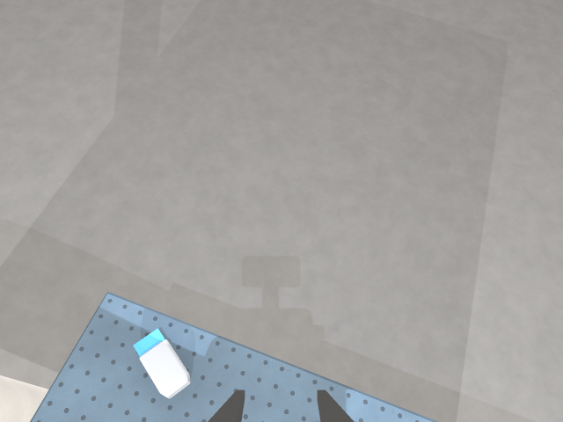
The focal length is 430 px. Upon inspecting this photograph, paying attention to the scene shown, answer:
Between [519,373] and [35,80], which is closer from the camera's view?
[519,373]

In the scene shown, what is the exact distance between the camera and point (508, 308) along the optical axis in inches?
47.97

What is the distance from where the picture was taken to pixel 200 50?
162.9cm

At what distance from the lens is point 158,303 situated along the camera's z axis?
1.150 metres

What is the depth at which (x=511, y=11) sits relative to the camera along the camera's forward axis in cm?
189.2

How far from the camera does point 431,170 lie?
143.4 centimetres

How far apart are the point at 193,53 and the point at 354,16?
2.302 ft

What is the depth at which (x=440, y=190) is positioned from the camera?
1.398 m

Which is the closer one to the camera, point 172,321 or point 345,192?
point 172,321

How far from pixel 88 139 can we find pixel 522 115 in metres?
1.549

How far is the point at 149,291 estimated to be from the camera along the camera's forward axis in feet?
3.820

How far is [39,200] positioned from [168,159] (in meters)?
0.397

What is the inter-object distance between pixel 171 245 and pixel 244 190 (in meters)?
0.281

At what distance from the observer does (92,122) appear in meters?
1.426

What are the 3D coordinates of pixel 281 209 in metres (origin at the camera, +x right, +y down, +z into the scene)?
(-0.001, -0.004, 1.319)

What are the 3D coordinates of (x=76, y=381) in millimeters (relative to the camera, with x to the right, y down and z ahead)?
(-163, 136, 339)

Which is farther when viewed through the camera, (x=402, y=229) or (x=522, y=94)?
(x=522, y=94)
